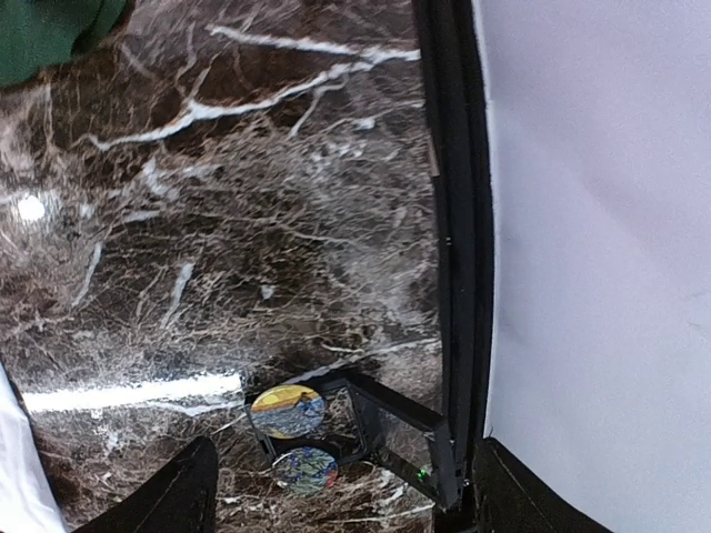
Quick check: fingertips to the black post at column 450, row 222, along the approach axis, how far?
I'd say 0.173 m.
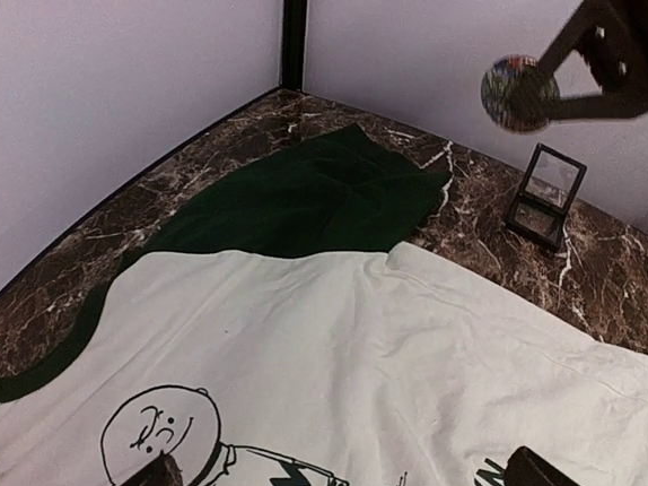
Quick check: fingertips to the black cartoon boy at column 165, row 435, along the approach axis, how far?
I'd say 0.105 m.
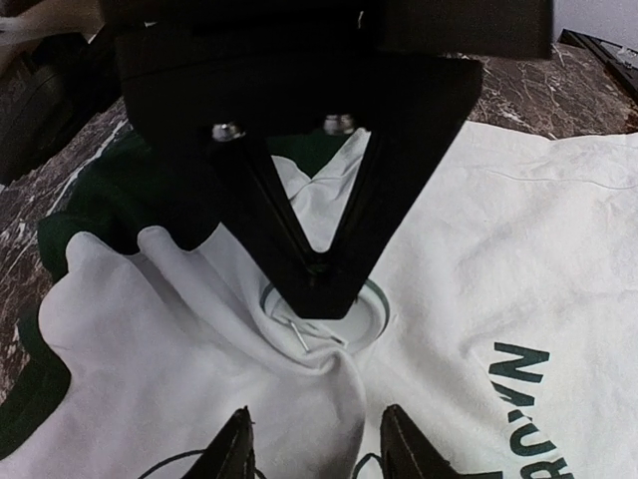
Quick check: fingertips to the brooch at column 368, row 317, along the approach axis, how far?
I'd say 0.026 m.
